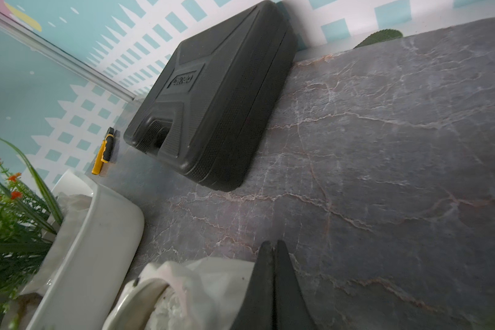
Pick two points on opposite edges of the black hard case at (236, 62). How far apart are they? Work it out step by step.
True size ≈ 18.0 cm
Edge pixels: (176, 170), (271, 1)
Apparent size = √((271 − 176)² + (170 − 1)²) = 194 px
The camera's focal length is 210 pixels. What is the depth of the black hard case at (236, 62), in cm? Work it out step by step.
Depth = focal length × true size / apparent size = 210 × 18.0 / 194 = 19.5 cm
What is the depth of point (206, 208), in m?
0.23
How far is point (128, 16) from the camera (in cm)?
37.7
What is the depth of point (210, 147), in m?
0.17
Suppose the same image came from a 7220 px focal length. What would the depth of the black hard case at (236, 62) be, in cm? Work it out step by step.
Depth = focal length × true size / apparent size = 7220 × 18.0 / 194 = 669.9 cm
